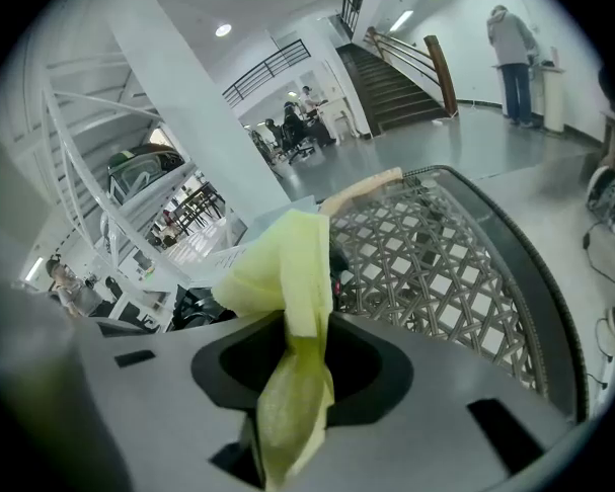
Operator: In this picture, how far from the camera is pixel (281, 153) in meters? Leave out the unit.
Robot: 3.23
Operator: what depth is pixel (428, 129) at
Use meters. Leave out the unit.
Robot: 1.41
Operator: Distance of pixel (259, 234) relative to pixel (428, 129) in meters? Leave out the unit.
Robot: 2.53
